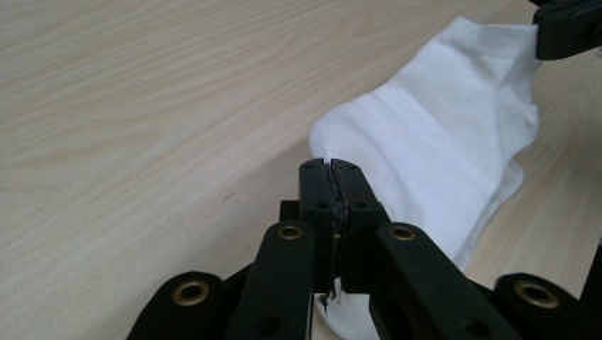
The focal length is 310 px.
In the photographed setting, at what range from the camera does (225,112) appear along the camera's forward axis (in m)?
0.201

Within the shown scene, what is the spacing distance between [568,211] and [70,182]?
0.318 metres

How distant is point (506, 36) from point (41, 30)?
0.289 meters

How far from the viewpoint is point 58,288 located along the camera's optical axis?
0.131 m

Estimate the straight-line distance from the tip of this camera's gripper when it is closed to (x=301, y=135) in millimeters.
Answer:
97

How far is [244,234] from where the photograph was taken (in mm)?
161

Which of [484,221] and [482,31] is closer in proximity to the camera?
[482,31]

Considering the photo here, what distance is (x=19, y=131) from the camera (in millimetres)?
164

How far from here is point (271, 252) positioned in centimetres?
6.2

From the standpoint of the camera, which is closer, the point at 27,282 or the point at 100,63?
the point at 27,282

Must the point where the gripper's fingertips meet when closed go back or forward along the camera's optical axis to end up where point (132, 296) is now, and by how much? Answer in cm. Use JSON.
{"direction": "forward", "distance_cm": 2.2}

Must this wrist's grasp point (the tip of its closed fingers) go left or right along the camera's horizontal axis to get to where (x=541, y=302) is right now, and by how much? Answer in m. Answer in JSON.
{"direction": "right", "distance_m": 0.032}

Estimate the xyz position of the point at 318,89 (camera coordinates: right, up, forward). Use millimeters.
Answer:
(13, 60, 232)

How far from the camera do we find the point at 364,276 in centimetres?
7.9

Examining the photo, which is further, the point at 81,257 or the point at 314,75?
the point at 314,75

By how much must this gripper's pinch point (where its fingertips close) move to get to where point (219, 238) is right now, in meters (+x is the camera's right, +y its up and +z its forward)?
(-0.051, -0.028, 0.044)

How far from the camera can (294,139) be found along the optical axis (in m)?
0.201

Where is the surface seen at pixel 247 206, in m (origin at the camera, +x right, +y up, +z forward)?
(-0.029, -0.020, 0.170)

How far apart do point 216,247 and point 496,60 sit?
0.613ft

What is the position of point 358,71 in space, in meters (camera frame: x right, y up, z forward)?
(0.047, 0.082, 0.254)

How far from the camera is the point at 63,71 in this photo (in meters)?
0.191

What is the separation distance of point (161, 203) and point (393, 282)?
0.136 metres

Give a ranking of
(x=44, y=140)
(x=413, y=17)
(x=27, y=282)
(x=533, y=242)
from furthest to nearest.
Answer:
(x=413, y=17), (x=533, y=242), (x=44, y=140), (x=27, y=282)

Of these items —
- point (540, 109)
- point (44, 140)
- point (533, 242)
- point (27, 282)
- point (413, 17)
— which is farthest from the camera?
point (413, 17)

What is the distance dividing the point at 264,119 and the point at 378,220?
14.4 centimetres

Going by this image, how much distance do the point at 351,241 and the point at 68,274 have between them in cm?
13.2

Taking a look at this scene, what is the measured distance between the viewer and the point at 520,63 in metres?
0.173
